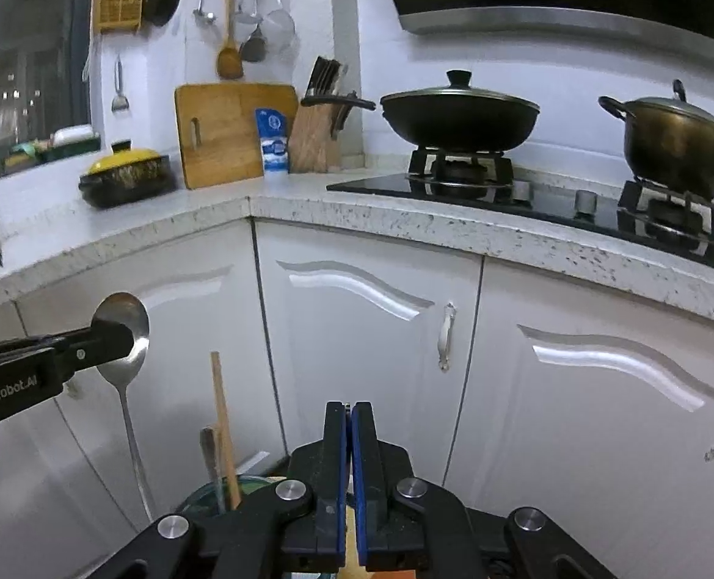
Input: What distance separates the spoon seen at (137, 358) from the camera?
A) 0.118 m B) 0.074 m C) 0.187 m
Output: C)
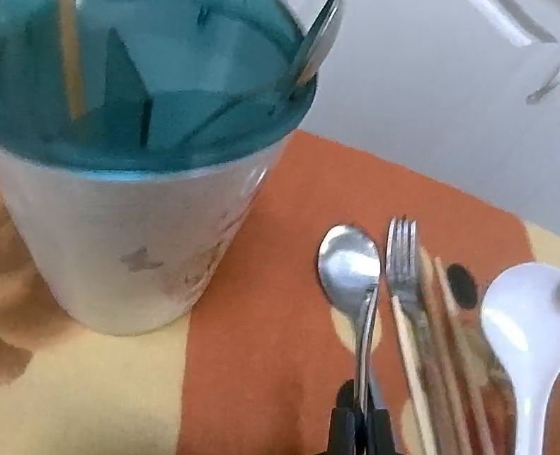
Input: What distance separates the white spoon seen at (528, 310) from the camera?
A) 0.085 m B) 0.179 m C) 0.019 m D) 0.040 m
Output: B)
